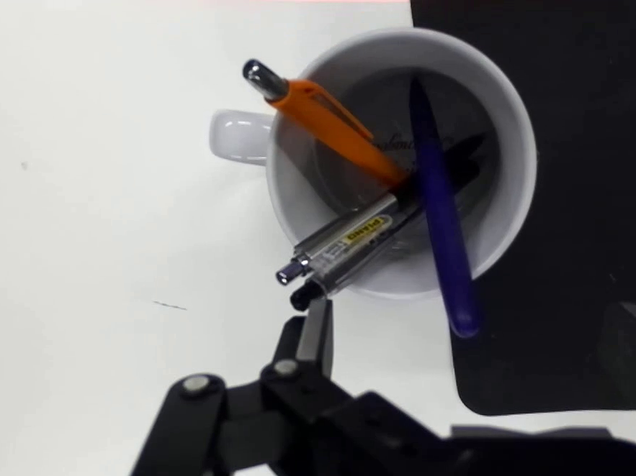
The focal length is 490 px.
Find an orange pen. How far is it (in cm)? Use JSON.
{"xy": [300, 99], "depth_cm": 14.9}
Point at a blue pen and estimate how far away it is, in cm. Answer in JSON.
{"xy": [448, 243], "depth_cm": 16.2}
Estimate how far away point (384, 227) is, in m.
0.175
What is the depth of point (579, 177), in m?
0.248
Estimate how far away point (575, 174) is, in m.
0.248
